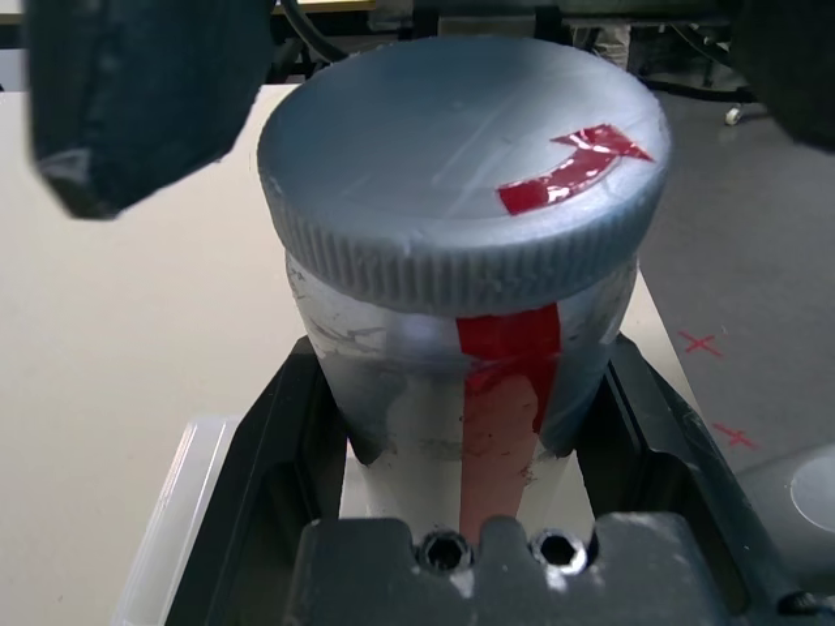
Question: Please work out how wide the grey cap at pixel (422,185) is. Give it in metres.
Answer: 0.054 m.

